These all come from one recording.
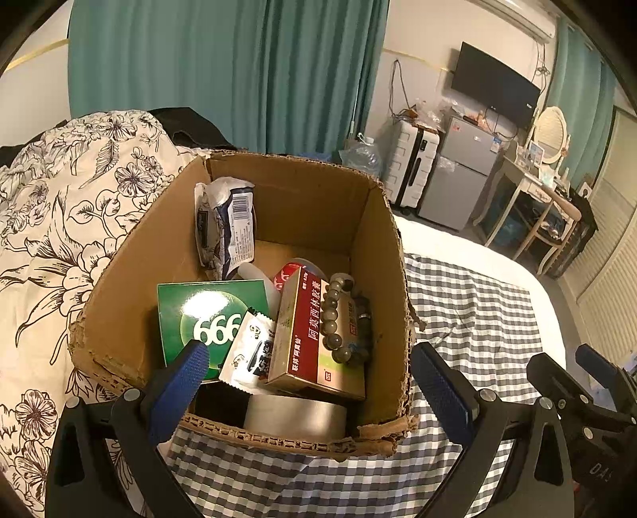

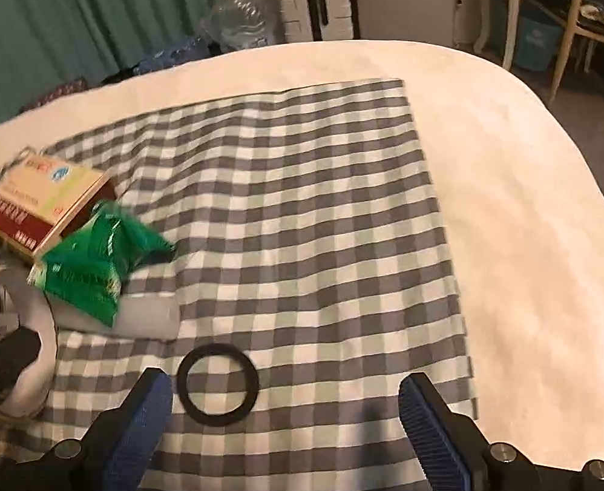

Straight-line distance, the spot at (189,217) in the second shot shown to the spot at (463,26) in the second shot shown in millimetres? They're about 1868 mm apart.
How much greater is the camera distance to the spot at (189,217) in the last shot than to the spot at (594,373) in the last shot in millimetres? Approximately 75 mm.
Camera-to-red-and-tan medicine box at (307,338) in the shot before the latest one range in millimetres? Looks like 163 mm.
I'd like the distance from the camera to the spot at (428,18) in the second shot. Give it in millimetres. Depth: 1208 mm.
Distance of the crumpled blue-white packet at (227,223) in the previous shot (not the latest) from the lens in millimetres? It's about 240 mm away.
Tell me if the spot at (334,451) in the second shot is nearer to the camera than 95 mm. no
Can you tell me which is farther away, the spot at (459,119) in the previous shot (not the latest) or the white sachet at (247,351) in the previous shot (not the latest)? My answer is the spot at (459,119) in the previous shot (not the latest).
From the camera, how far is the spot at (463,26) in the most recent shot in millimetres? Estimated at 1475 mm.
